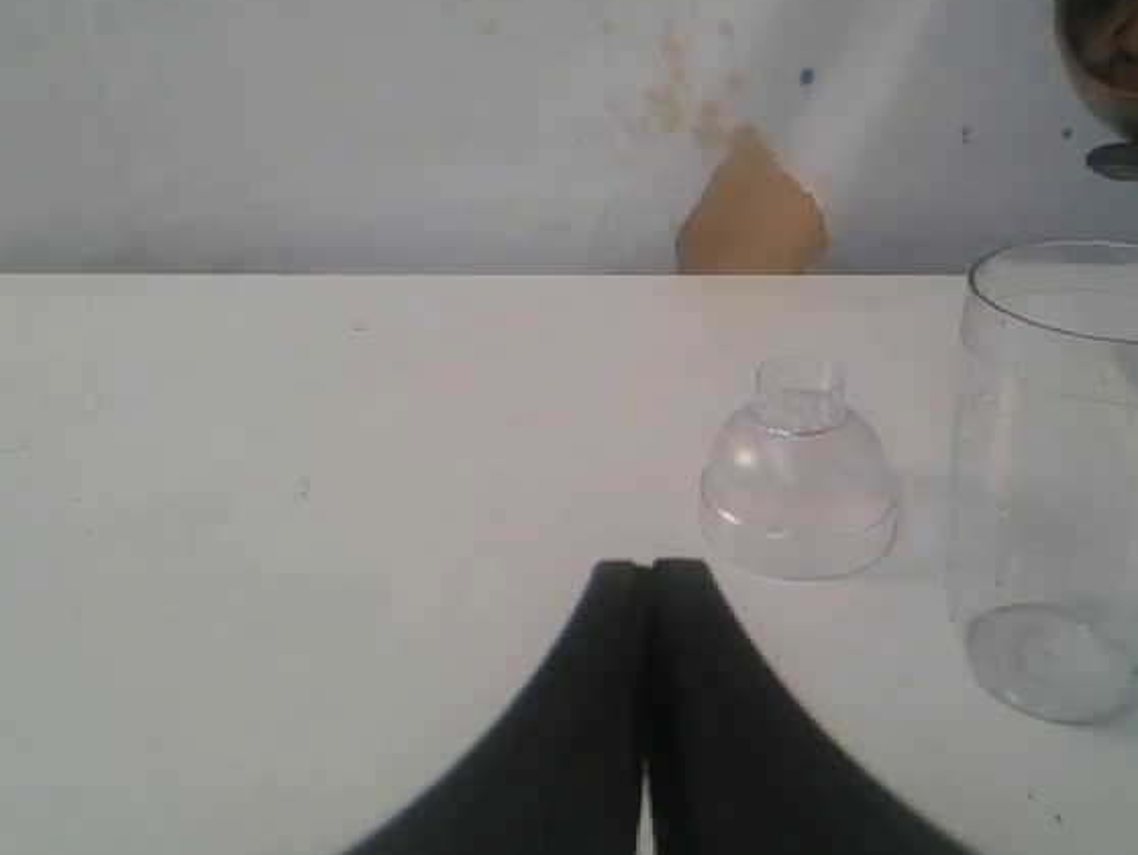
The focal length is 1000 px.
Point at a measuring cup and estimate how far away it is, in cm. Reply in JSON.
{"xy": [1110, 354], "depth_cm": 23.6}
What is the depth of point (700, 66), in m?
0.563
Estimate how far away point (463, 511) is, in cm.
39.6
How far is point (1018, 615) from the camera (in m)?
0.282
